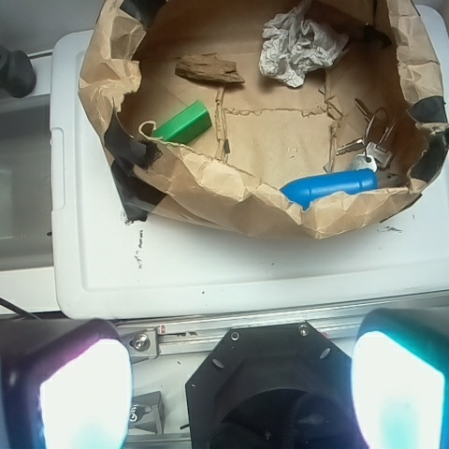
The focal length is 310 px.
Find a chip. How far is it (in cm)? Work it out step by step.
Pixel: (208, 67)
Edges: (176, 64), (237, 70)
Size in pixels = sqrt((237 - 176)^2 + (70 - 64)^2) = 61 px
True size ≈ 6.0 cm
Depth = focal length * true size / size in pixels = 310 * 6.0 / 61 = 30.5 cm
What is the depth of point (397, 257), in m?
0.294
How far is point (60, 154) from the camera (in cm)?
31.0
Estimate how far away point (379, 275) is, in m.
0.293
